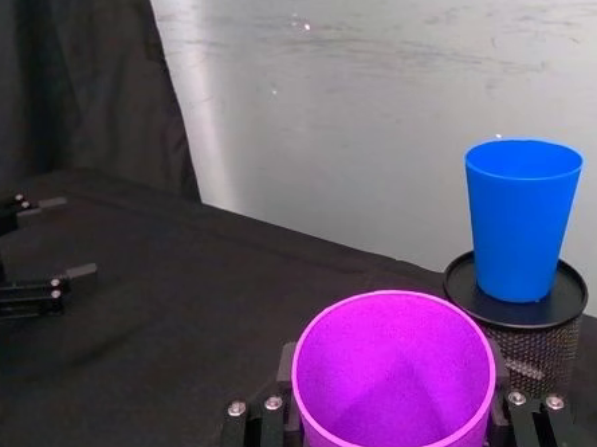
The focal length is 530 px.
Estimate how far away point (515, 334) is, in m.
0.286
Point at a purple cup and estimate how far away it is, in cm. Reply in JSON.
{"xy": [393, 365], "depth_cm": 16.6}
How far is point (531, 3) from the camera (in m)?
0.641
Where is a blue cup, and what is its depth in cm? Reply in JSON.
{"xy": [521, 181], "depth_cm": 26.6}
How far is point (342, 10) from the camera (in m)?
0.786
